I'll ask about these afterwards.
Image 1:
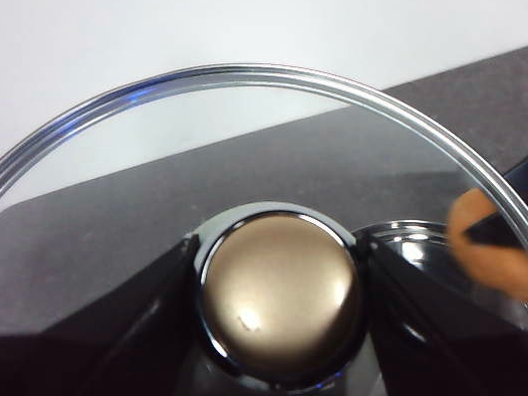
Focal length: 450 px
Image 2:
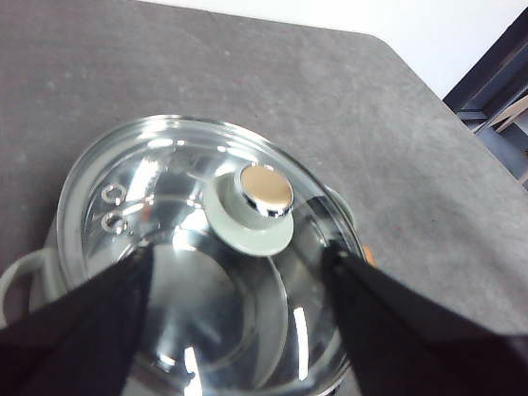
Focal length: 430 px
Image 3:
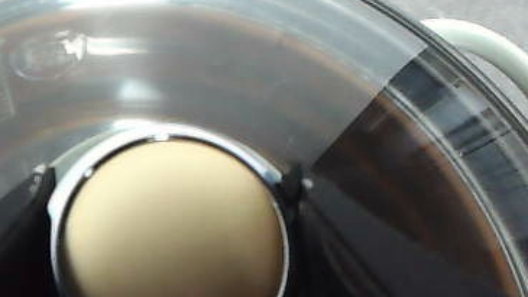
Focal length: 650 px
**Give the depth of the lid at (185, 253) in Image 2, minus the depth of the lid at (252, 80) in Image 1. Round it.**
20 centimetres

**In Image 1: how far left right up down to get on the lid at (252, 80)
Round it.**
left: 1 centimetre, up: 3 centimetres

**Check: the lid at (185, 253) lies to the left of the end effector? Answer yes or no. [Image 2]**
yes

